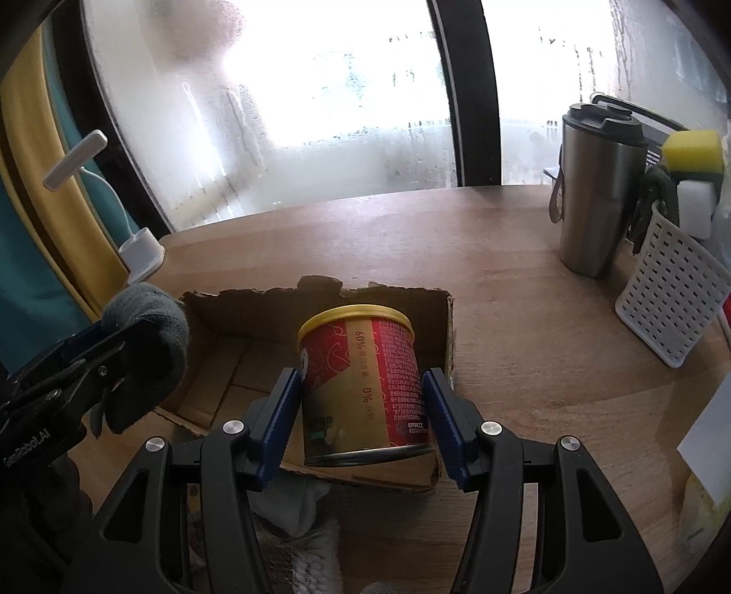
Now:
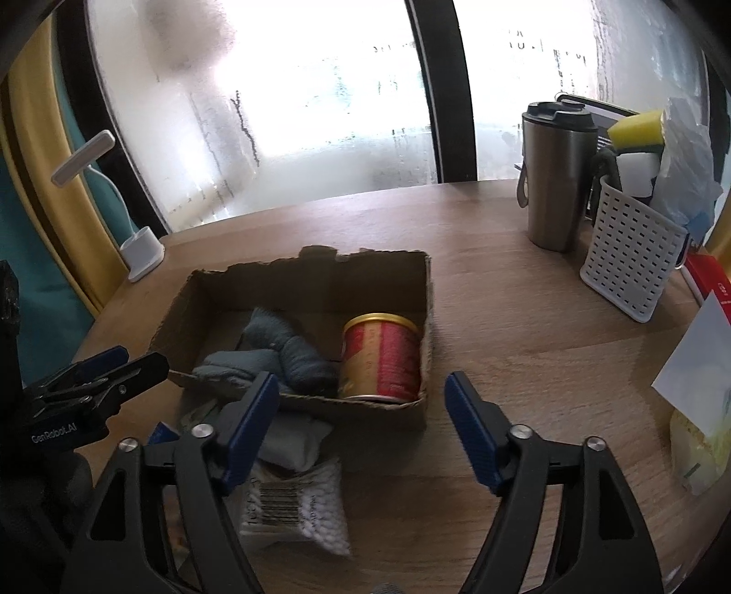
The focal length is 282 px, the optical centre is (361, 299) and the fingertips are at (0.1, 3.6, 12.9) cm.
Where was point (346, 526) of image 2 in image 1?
[341, 589]
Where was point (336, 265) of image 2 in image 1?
[341, 300]
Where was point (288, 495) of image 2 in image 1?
[283, 558]
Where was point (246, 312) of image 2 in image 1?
[244, 340]
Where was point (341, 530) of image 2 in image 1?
[337, 592]
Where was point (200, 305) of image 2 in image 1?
[194, 329]
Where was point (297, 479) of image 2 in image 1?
[292, 544]
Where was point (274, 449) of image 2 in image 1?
[270, 513]
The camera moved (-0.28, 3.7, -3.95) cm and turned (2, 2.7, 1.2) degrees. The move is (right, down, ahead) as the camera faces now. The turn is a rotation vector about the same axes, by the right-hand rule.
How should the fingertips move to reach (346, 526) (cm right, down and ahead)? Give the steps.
In image 1: (341, 589)
Lens distortion: too large to triangulate
Depth ~ 13.7 cm
Right of the camera ~ -1.0 cm
Down from the camera ~ 14.5 cm
Offset = (right, down, depth) - fingertips = (-1.0, 14.5, 13.7) - (0.1, 3.6, 12.9) = (-1.1, 10.9, 0.8) cm
If I closed now, would that point be between the fingertips? no
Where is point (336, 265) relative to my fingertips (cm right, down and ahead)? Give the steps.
In image 1: (341, 300)
Lens distortion: small
With the camera's turn undone = (341, 300) rotated by (-2, -2.7, -1.2) degrees = (328, 310)
Parallax in y = 310 - 265 = 45 px
Pixels from centre = 310 - 299 = 11 px
Depth = (focal length * move down - pixels from centre * move ahead) / parallax = (282 * 3.7 - 11 * (-3.95)) / 45 = (1043.4 - (-43.45)) / 45 = 1086.85 / 45 = 24.2 cm
Right of the camera = (x - centre x) * depth / focal length = (336 - 361) * 24.2 / 282 = -2.1 cm
Down from the camera = (y - centre y) * depth / focal length = (265 - 299) * 24.2 / 282 = -2.9 cm
Offset = (right, down, depth) - fingertips = (-2.1, -2.9, 24.2) - (0.1, 3.6, 12.9) = (-2.2, -6.5, 11.3) cm
If I closed now, would that point be between the fingertips? no
